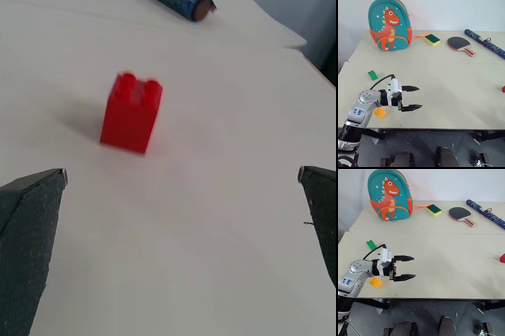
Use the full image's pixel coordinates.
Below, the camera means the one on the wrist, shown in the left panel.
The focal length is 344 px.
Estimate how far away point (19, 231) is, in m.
0.071
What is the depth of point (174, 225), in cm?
18.4
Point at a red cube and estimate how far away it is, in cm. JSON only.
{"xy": [130, 113], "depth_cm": 21.1}
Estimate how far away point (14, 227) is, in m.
0.068
